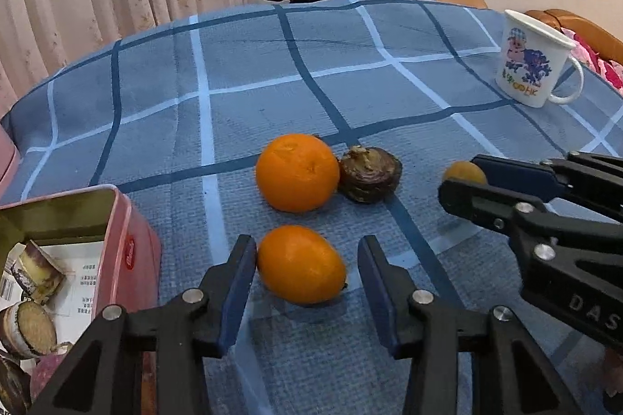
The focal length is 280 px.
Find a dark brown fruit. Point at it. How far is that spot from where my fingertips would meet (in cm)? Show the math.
Where the fingertips would meet: at (304, 243), depth: about 13.1 cm
Dark brown fruit: at (369, 172), depth: about 15.7 cm
Forward = object depth - fingertip depth = 15.7 - 13.1 = 2.6 cm
Right of the fingertips: about 3.7 cm
Down from the fingertips: about -3.3 cm
Total distance = sqrt(forward^2 + right^2 + down^2) = sqrt(2.6^2 + 3.7^2 + (-3.3)^2) = 5.6 cm
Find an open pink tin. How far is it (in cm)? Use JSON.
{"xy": [131, 253], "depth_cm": 11.1}
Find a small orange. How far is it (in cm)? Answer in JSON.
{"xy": [300, 263], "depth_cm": 9.8}
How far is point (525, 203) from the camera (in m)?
0.09
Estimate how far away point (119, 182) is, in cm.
18.5
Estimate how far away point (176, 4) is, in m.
1.23
